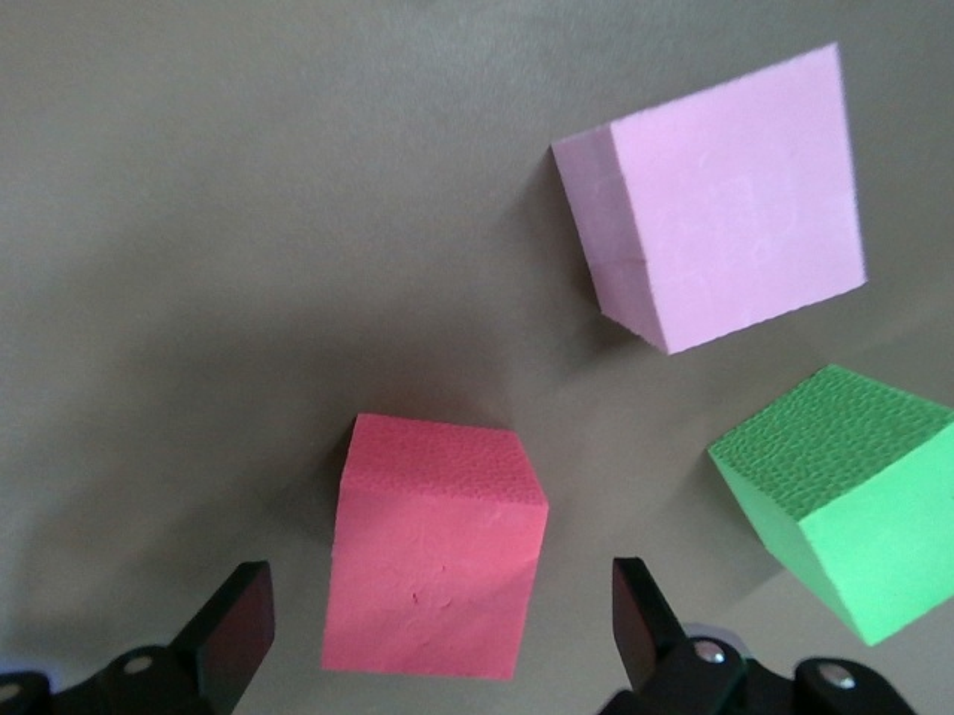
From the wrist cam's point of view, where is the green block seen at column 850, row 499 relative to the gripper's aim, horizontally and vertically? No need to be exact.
12 cm right, then 2 cm up
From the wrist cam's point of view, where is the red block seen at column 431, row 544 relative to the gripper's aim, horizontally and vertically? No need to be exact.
0 cm left, then 1 cm up
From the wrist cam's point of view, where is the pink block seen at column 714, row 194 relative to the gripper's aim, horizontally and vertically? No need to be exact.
7 cm right, then 10 cm up
